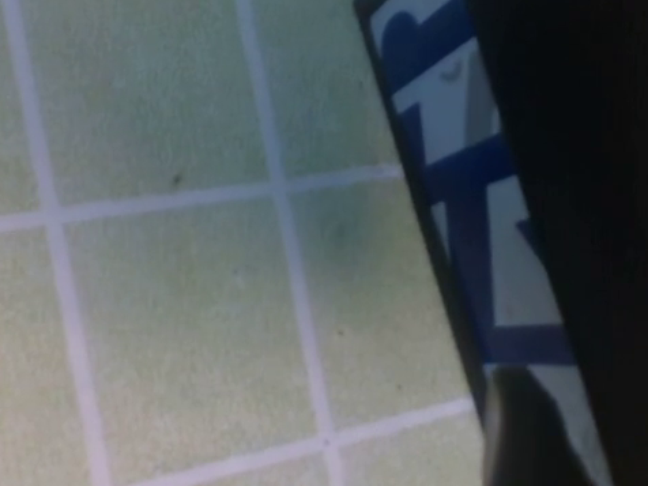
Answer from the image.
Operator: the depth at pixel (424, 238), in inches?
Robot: 6.4
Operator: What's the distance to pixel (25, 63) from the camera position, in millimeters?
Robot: 141
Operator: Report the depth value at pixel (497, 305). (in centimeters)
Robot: 15.2
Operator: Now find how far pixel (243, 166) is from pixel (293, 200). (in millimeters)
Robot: 11
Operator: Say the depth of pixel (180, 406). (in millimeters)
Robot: 142
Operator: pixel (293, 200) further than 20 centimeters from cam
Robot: no
